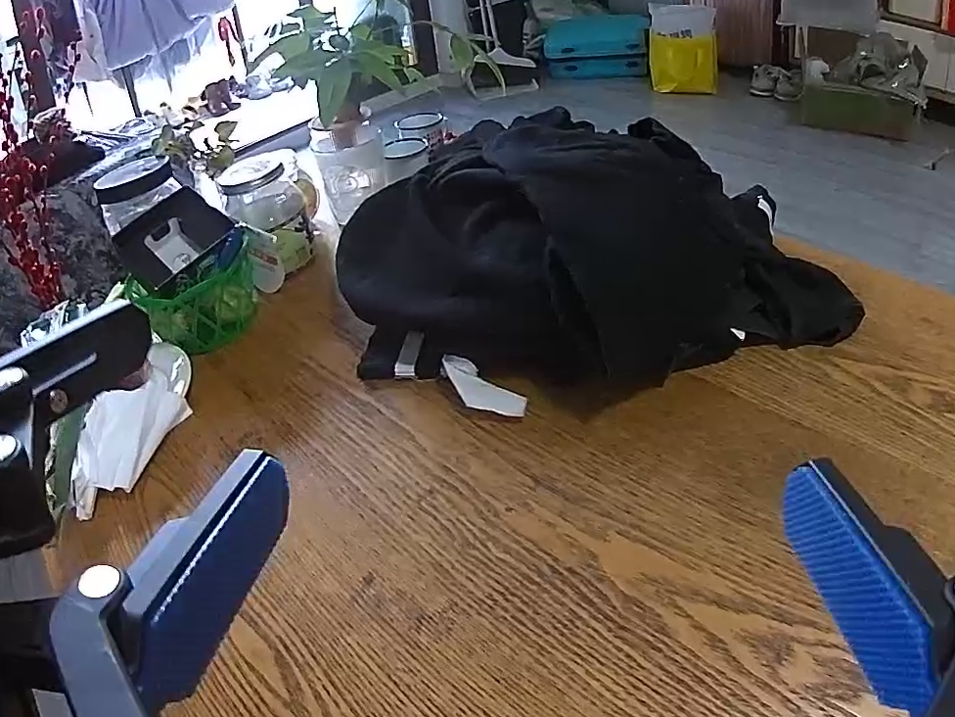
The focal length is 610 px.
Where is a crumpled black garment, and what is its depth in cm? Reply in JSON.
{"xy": [577, 253], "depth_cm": 42.0}
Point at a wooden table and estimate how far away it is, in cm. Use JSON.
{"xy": [526, 573], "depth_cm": 31.6}
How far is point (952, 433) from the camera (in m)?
0.348
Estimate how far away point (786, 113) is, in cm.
203.4
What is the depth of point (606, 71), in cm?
251.6
